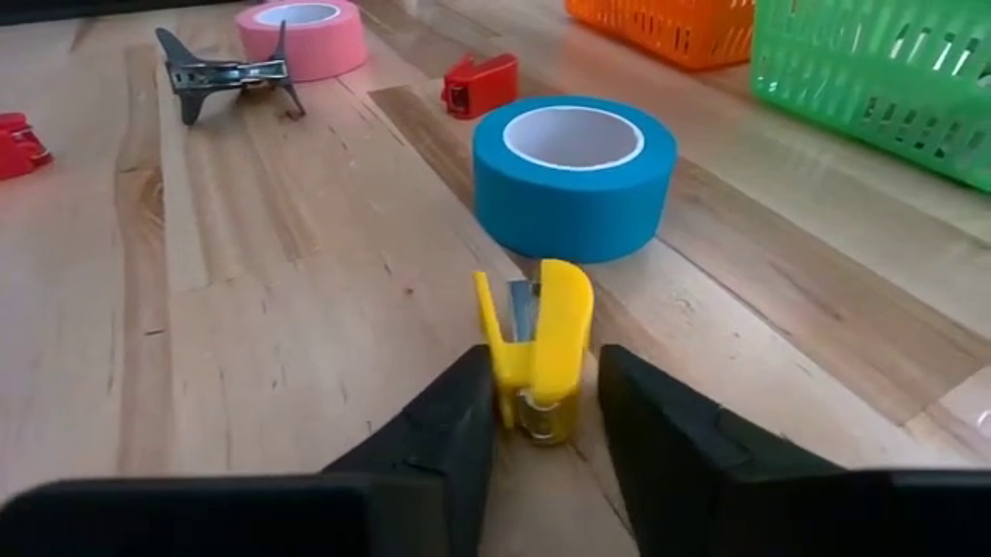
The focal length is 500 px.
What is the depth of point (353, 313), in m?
0.118
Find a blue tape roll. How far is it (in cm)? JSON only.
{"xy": [576, 155], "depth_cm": 15.9}
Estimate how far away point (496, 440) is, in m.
0.094
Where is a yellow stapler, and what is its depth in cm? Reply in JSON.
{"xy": [534, 361], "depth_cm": 9.1}
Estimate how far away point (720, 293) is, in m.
0.121
